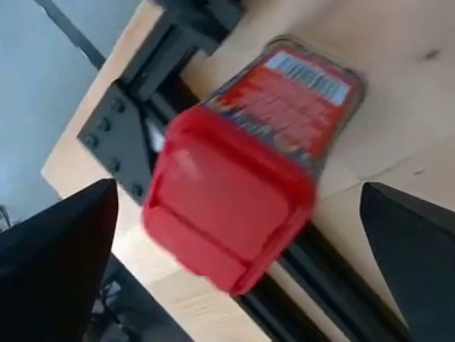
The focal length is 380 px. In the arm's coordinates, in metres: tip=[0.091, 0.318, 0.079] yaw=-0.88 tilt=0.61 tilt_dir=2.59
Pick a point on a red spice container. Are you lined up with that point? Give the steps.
Red spice container: at (251, 182)
Going straight down, the gripper lands at: (230, 199)
Gap right in the picture ≈ 0.006 m
Gap up in the picture ≈ 0.009 m
Picture right, in the arm's axes = (cos(yaw), sin(yaw)) = (cos(-0.88), sin(-0.88)) = (0.637, -0.771)
Picture up, in the arm's axes = (-sin(yaw), cos(yaw)) = (0.771, 0.637)
Move = gap right × picture right + gap up × picture up = 0.006 × (0.637, -0.771) + 0.009 × (0.771, 0.637) = (0.011, 0.001) m
Target = tip + move = (0.091, 0.318) + (0.011, 0.001) = (0.102, 0.319) m
Length of the move = √(0.011² + 0.001²) = 0.011 m
Lined up (within 0.02 m)? 0.011 < 0.02, so yes
